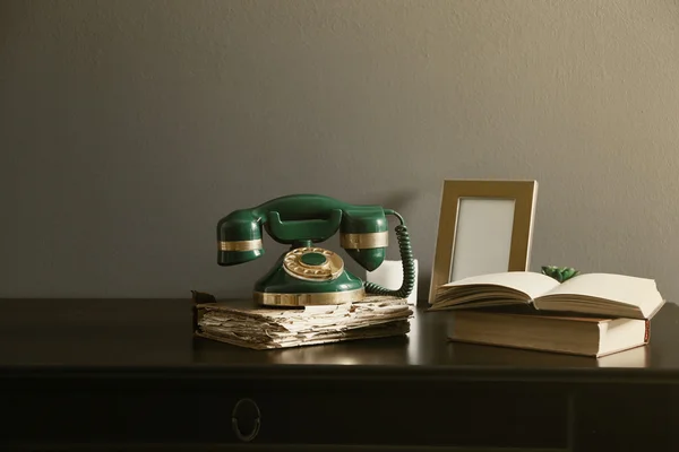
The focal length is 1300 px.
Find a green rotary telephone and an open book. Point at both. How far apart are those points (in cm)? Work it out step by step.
Green rotary telephone: at (308, 258), depth ~ 160.4 cm
Open book: at (555, 294), depth ~ 146.5 cm
Offset across the image ~ 28.3 cm
Depth offset = 160.4 - 146.5 = 13.9 cm
Straight-line distance = sqrt(offset across the image**2 + depth offset**2) = sqrt(28.3**2 + 13.9**2) = 31.5 cm
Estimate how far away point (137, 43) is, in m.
1.896
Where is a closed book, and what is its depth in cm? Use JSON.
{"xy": [551, 332], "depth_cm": 146.8}
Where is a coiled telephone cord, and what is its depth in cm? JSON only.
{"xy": [405, 262], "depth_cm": 166.8}
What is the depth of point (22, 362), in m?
1.434
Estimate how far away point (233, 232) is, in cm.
160.0
